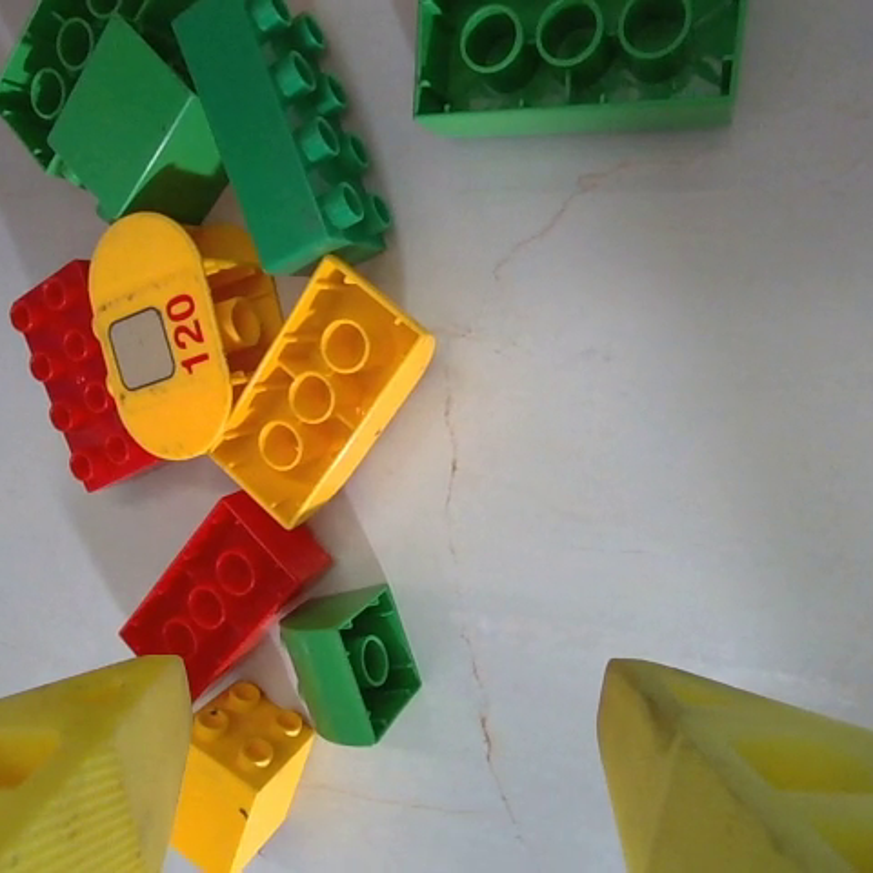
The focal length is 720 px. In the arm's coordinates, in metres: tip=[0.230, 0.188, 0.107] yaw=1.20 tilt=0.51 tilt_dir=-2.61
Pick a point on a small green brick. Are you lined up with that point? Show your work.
Small green brick: pixel (355, 664)
Going straight down, the gripper lands at: (545, 516)
Error right in the image ≈ -0.042 m
Error up in the image ≈ -0.039 m
Image right, in the arm's axes = (cos(yaw), sin(yaw)) = (cos(1.20), sin(1.20)) = (0.362, 0.932)
Image up, in the arm's axes = (-sin(yaw), cos(yaw)) = (-0.932, 0.362)
Move = error right · image right + error up · image up = -0.042 · (0.362, 0.932) + (-0.039) · (-0.932, 0.362) = (0.021, -0.053) m
Goal = tip + move = (0.230, 0.188) + (0.021, -0.053) = (0.251, 0.135) m
Distance to move = √(0.021² + (-0.053)²) = 0.057 m
Lined up (within 0.02 m)? 0.057 ≥ 0.02, so no
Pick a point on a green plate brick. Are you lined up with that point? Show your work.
Green plate brick: pixel (581, 66)
Going straight down, the gripper lands at: (545, 516)
Error right in the image ≈ 0.008 m
Error up in the image ≈ 0.098 m
Image right, in the arm's axes = (cos(yaw), sin(yaw)) = (cos(1.20), sin(1.20)) = (0.362, 0.932)
Image up, in the arm's axes = (-sin(yaw), cos(yaw)) = (-0.932, 0.362)
Move = error right · image right + error up · image up = 0.008 · (0.362, 0.932) + 0.098 · (-0.932, 0.362) = (-0.088, 0.043) m
Goal = tip + move = (0.230, 0.188) + (-0.088, 0.043) = (0.142, 0.231) m
Distance to move = √((-0.088)² + 0.043²) = 0.098 m
Lined up (within 0.02 m)? 0.098 ≥ 0.02, so no
